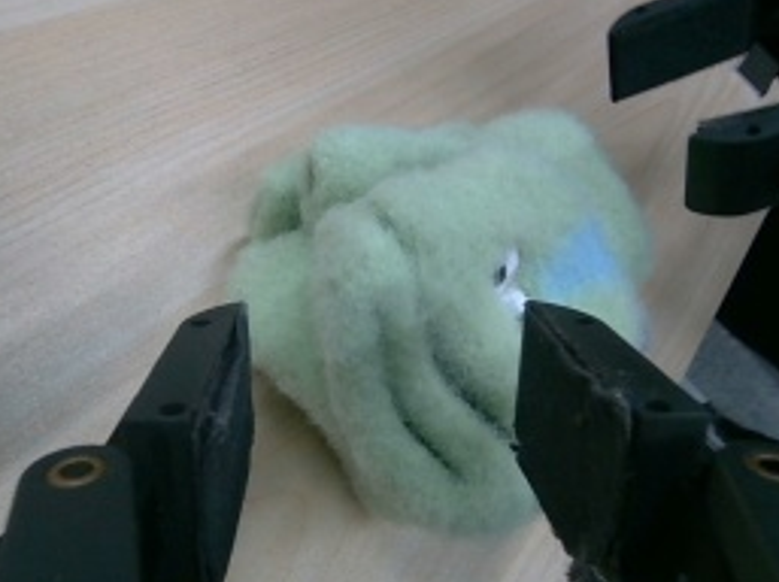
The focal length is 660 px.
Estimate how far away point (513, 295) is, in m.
0.131
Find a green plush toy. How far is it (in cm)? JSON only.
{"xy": [428, 225], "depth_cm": 12.5}
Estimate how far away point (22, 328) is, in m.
0.127
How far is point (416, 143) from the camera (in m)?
0.148
